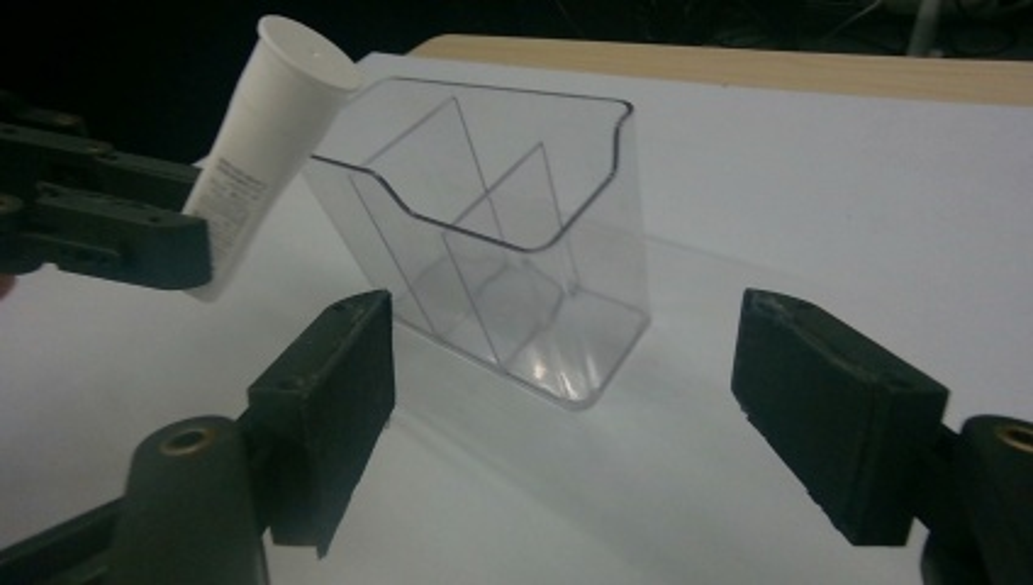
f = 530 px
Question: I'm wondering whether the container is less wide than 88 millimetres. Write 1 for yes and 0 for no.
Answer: 0

